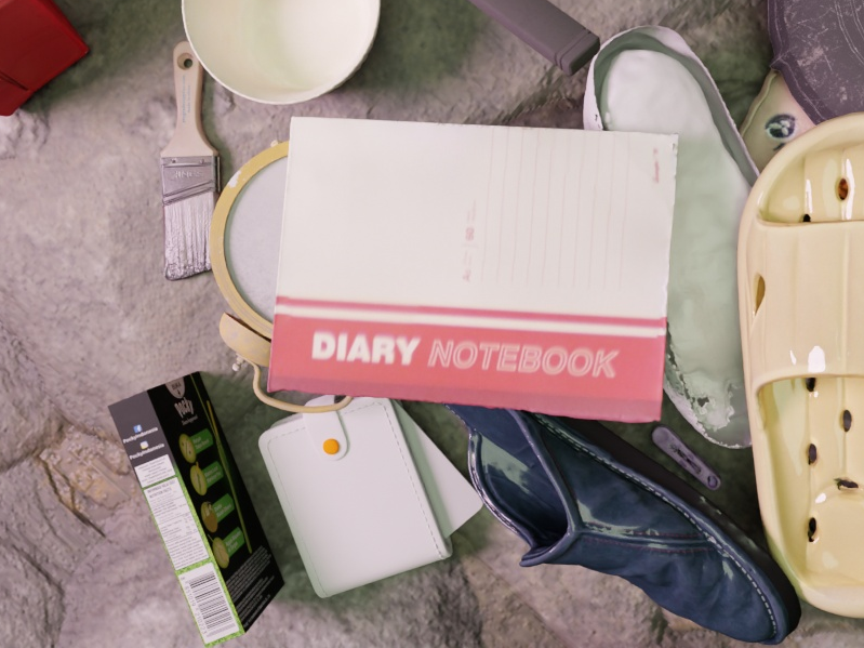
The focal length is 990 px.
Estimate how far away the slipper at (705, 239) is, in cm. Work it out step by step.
Opposite edges: (625, 32), (750, 444)
True size parallel to the image plane ~ 24.7 cm
Size in pixels = sqrt((750 - 625)**2 + (444 - 32)**2) = 431 px
Depth = focal length * true size / size in pixels = 990 * 24.7 / 431 = 56.7 cm
